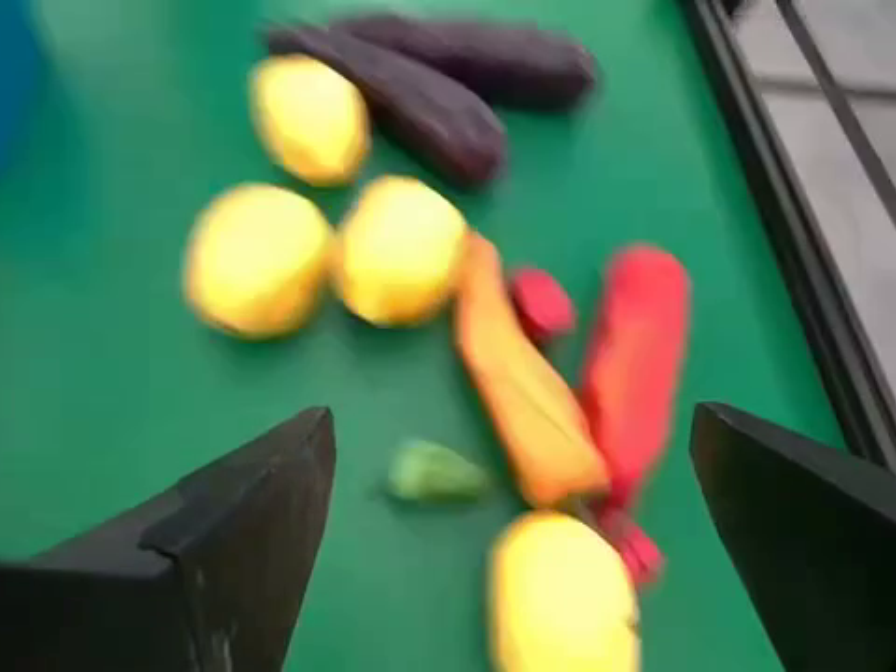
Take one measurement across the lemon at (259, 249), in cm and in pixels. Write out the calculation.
True size ≈ 6.6 cm
Opposite edges: (234, 333), (279, 187)
Size in pixels = √((279 − 234)² + (333 − 187)²) = 153 px
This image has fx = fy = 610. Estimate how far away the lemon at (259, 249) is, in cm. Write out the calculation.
Distance from the camera = focal length × true size ÷ size in pixels = 610 × 6.6 ÷ 153 = 26.3 cm
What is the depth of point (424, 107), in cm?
33.2
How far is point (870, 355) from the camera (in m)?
0.301
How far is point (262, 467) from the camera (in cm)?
7.9
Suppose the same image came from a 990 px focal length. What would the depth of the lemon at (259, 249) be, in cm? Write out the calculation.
Distance from the camera = focal length × true size ÷ size in pixels = 990 × 6.6 ÷ 153 = 42.7 cm
